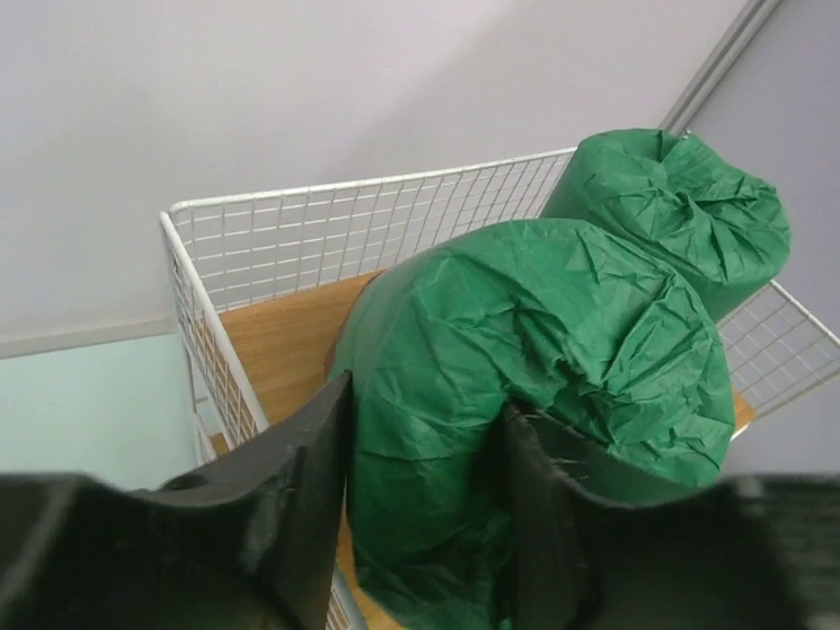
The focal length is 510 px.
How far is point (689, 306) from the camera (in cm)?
13.4
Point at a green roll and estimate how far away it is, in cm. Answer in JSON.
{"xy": [658, 189], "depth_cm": 22.0}
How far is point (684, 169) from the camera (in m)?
0.243
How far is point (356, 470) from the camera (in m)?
0.118
